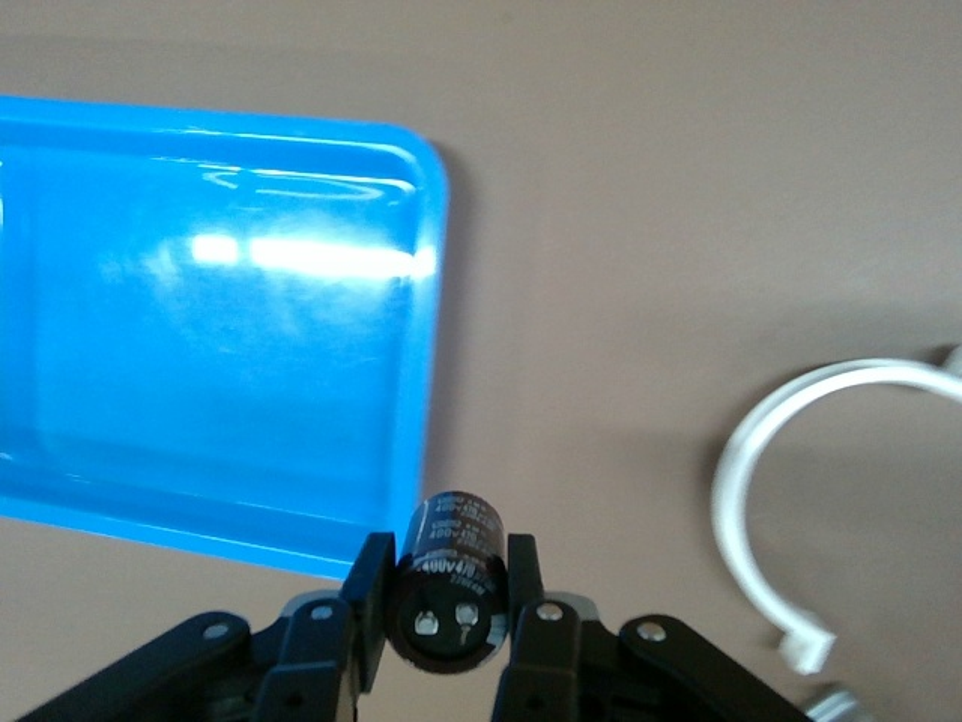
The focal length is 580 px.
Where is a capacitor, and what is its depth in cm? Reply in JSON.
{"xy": [450, 560], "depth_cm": 14.0}
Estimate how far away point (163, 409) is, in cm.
38.3
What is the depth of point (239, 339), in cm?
36.8
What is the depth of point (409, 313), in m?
0.323
